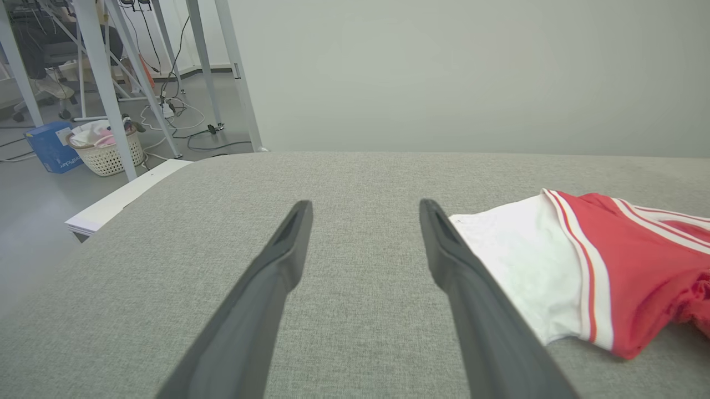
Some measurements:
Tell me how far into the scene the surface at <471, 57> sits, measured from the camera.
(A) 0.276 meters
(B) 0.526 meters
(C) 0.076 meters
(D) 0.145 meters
(B) 0.526 meters
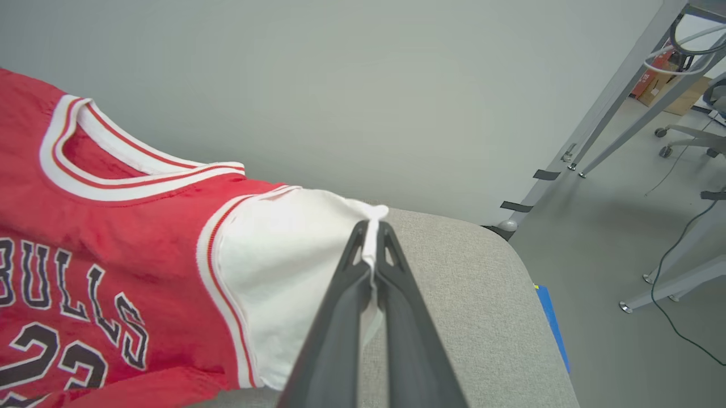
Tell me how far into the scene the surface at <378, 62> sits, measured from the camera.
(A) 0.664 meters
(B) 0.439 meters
(B) 0.439 meters
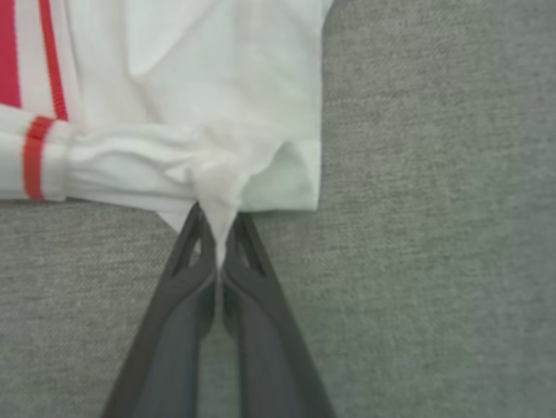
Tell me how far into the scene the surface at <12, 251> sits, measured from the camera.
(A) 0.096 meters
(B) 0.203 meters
(A) 0.096 meters
